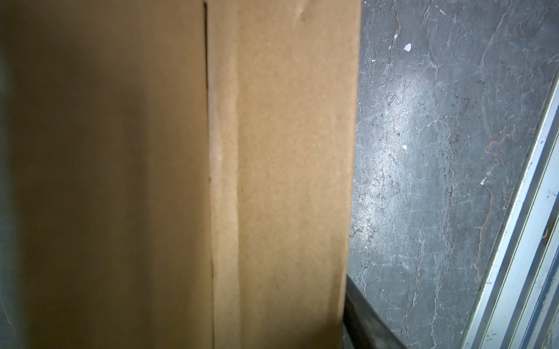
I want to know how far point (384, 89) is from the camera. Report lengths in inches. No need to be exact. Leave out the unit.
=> 8
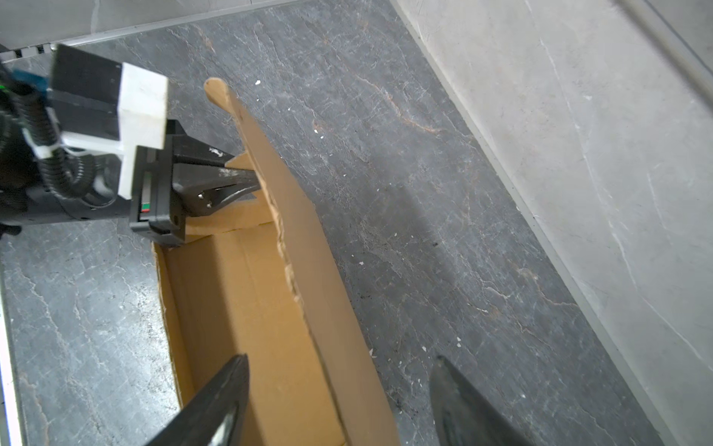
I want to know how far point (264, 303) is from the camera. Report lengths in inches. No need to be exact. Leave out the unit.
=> 13
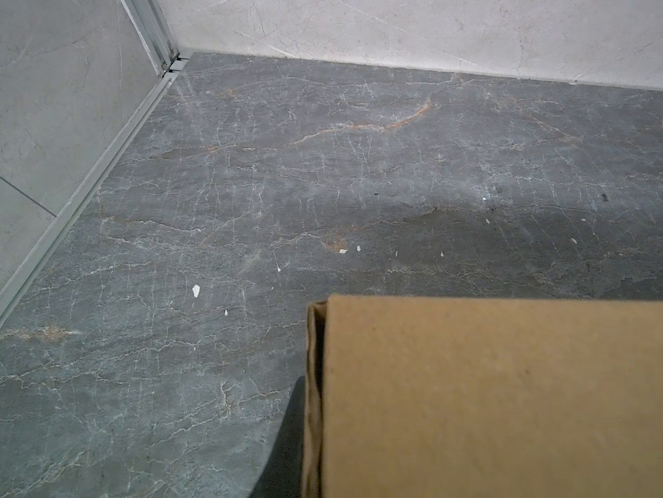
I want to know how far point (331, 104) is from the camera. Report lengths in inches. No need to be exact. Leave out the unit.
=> 13
